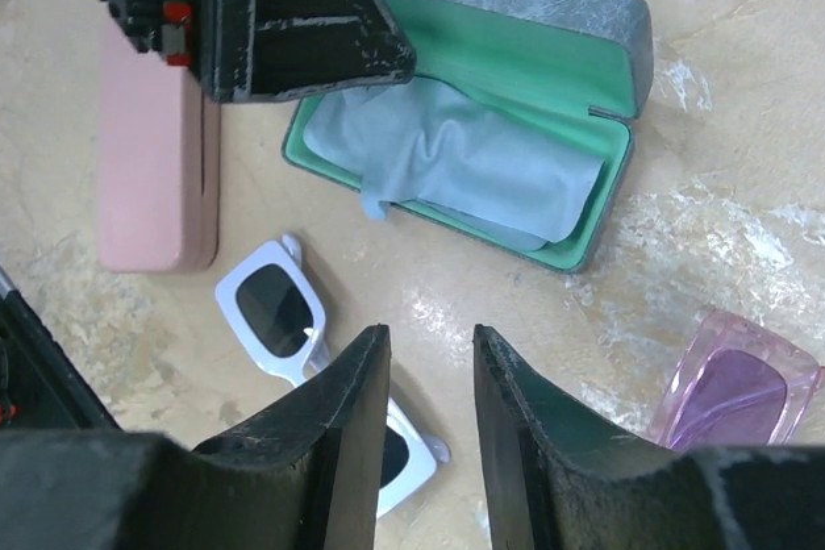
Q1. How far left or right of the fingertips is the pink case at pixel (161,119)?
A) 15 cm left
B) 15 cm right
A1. A) 15 cm left

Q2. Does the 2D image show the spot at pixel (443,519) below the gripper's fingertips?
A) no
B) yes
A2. B) yes

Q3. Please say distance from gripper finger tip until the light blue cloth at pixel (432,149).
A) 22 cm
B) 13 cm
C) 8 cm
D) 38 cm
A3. B) 13 cm

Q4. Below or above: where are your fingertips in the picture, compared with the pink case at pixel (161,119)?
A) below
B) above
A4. A) below

